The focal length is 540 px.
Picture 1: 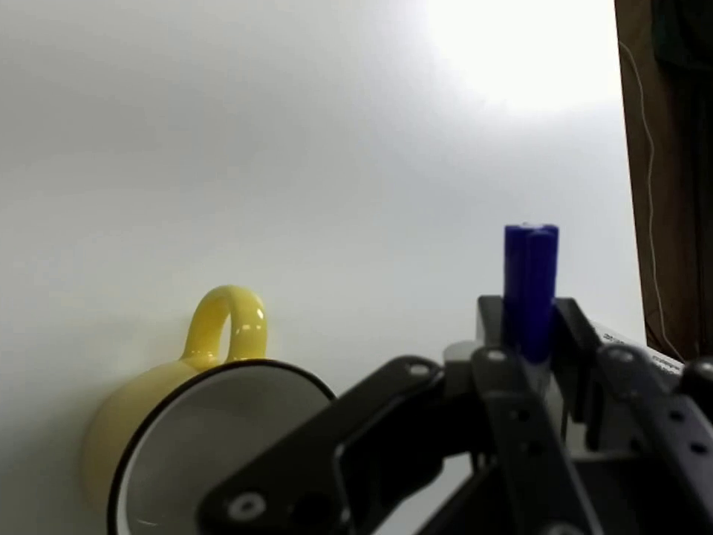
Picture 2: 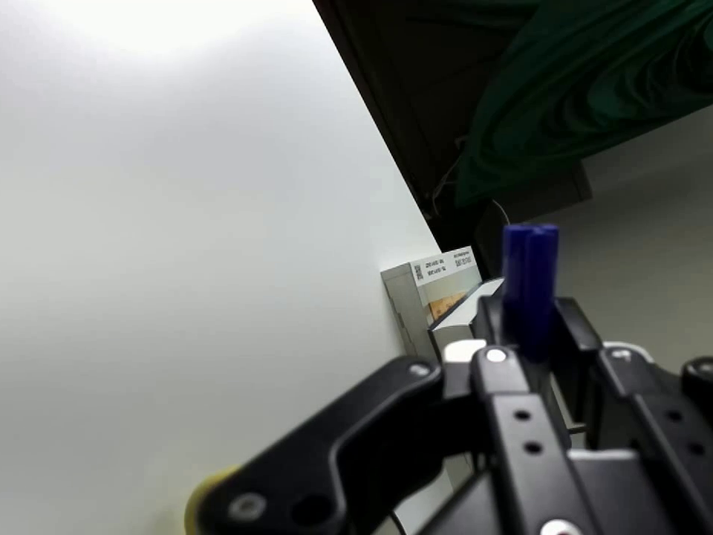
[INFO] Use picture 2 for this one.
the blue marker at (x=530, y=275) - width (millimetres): 14
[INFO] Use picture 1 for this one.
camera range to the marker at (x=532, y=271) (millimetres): 145
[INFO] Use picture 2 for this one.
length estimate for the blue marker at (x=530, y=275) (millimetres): 38
